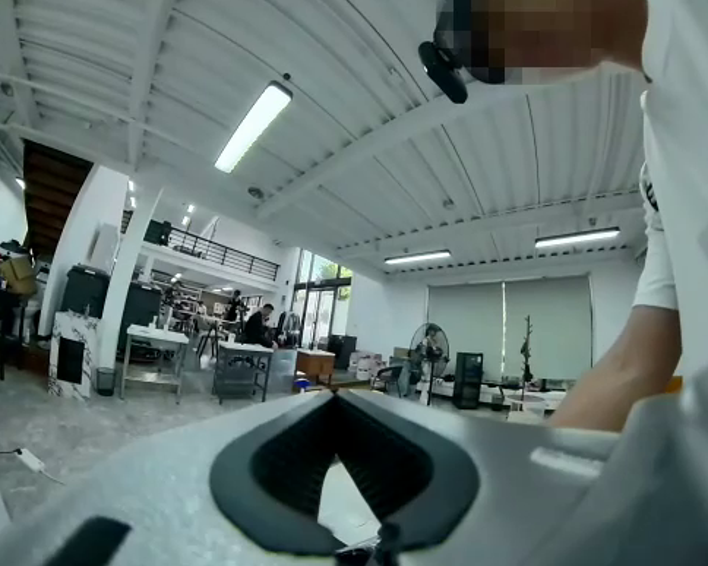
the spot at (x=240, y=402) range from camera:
96.1in
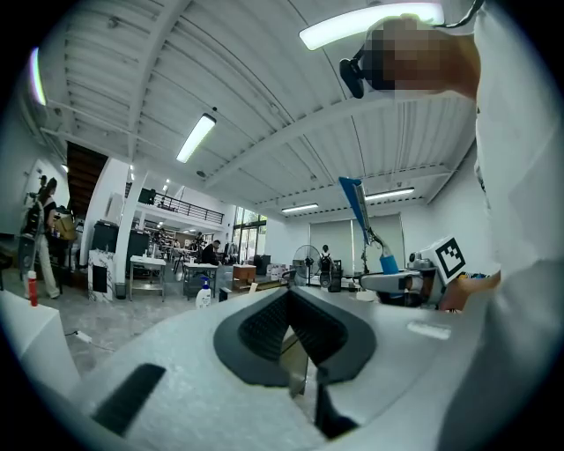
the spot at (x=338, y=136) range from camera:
67.5in
